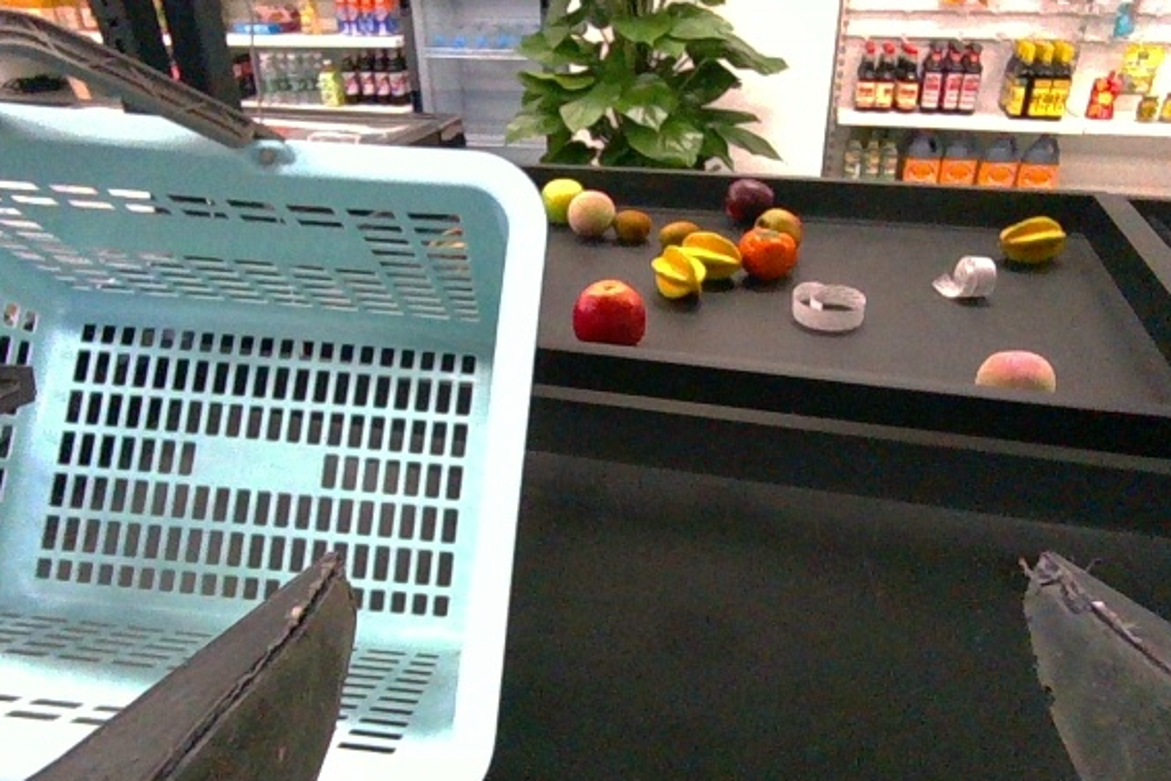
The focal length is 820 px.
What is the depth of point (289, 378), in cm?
53.6
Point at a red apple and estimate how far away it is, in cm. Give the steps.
Position in the image: (611, 308)
Endpoints: (574, 312), (644, 312)
Span in the image = 644 - 574 = 70 px
Actual span: about 9.5 cm
Distance from the camera = focal length * actual span / span in the image = 820 * 9.5 / 70 = 111.3 cm
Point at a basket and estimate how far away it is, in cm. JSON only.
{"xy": [277, 336], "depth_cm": 53.3}
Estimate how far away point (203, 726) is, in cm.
7.0
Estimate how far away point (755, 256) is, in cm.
129.3
